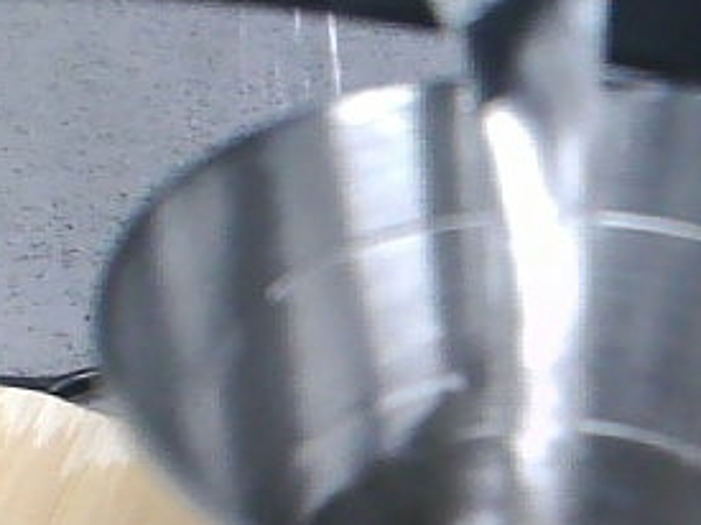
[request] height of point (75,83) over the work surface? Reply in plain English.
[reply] Point (75,83) is 0.000 metres above the work surface.
